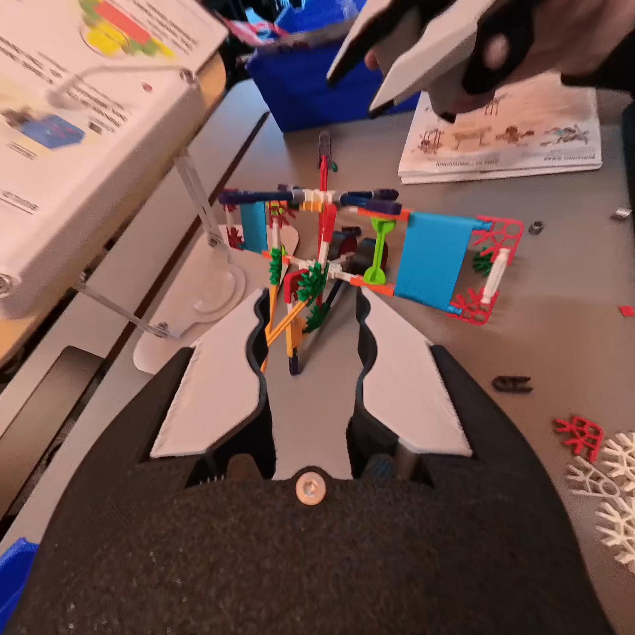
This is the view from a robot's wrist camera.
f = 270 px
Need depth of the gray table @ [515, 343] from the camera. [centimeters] Somewhere near 21.3 cm.
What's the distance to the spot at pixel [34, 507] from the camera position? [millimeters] 278 mm.
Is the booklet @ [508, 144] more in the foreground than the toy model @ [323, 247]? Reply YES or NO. NO.
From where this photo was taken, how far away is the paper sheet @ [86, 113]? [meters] I'd estimate 0.185 m.
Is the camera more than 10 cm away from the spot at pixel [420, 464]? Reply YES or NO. NO.
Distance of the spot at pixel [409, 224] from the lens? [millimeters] Its depth is about 174 mm.
